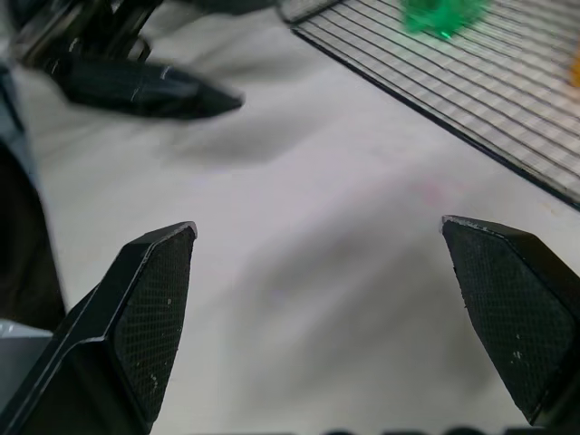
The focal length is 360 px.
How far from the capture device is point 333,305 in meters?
0.152

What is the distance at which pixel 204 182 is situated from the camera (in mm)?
213

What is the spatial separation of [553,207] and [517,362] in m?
0.122

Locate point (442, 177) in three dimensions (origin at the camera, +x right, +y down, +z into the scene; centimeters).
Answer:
(8.1, -2.1, 18.3)

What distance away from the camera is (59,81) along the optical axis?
0.469ft

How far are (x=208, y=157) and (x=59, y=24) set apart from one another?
4.01 inches

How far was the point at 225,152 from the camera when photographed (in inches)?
8.87

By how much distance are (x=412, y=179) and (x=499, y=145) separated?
0.052 meters

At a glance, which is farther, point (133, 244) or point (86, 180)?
point (86, 180)

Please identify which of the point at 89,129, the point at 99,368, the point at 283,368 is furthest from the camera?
the point at 89,129

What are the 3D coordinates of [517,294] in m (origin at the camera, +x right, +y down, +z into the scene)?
(0.046, 0.015, 0.070)

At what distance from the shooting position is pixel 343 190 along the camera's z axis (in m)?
0.190

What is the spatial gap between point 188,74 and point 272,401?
0.427ft

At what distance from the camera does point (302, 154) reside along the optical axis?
212mm

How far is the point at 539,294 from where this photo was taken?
2.54 inches

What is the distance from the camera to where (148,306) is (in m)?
0.069

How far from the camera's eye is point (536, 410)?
66mm

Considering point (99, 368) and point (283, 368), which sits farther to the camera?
point (283, 368)

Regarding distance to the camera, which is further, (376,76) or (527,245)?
(376,76)

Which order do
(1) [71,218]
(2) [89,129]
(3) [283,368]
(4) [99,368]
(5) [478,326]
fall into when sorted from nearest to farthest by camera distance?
(4) [99,368] → (5) [478,326] → (3) [283,368] → (1) [71,218] → (2) [89,129]

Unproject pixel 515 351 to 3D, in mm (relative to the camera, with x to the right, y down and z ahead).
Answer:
(47, 27, 72)

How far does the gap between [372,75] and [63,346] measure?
0.799ft

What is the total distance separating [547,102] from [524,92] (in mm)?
14
